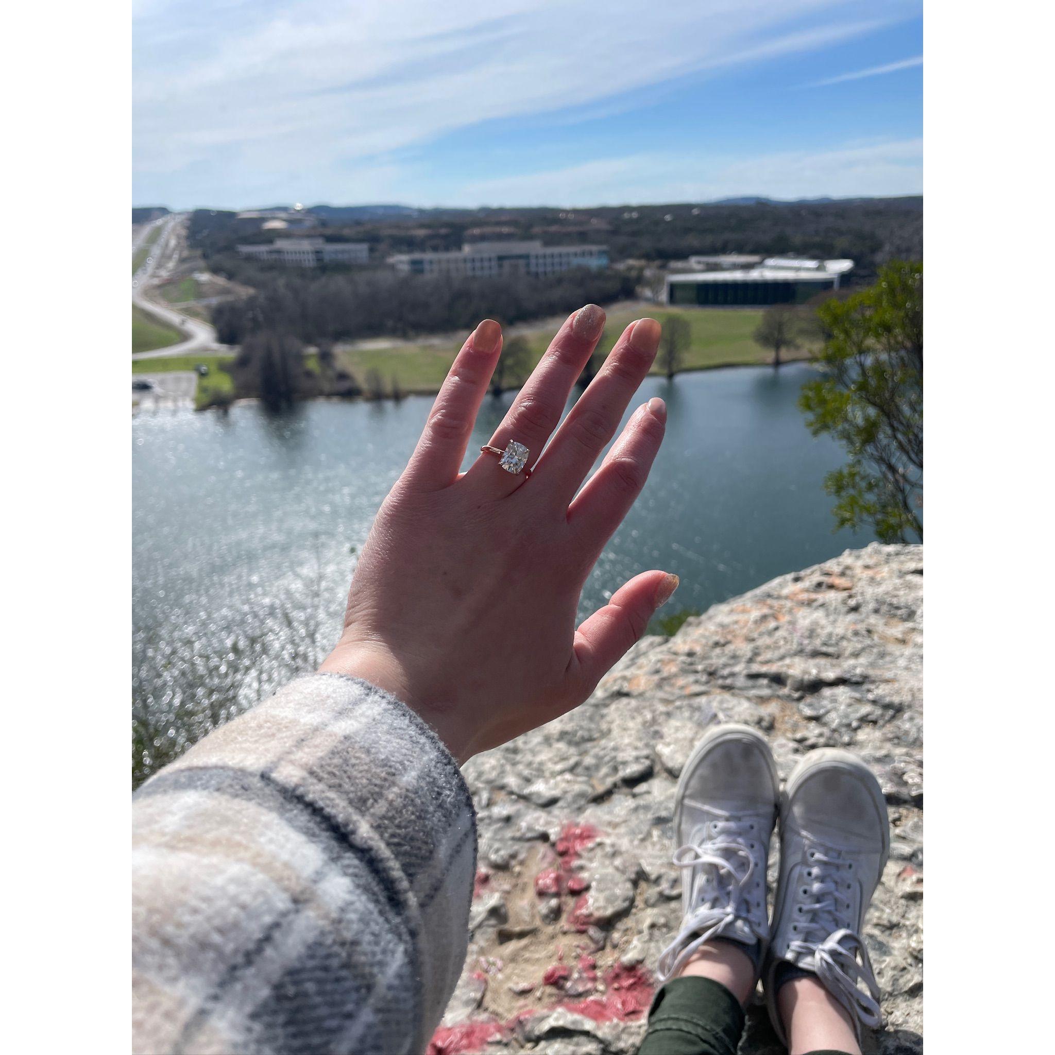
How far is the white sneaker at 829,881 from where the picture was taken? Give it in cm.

Close to 71.3cm.

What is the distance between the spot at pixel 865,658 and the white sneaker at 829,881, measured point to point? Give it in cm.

About 35.6cm, straight-line.

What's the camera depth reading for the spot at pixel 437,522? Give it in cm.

Depth: 49.9cm.

